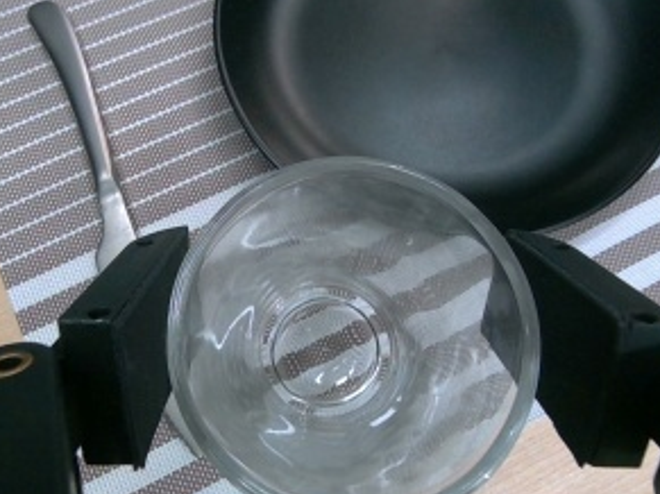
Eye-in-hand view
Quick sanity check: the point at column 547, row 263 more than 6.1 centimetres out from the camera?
yes
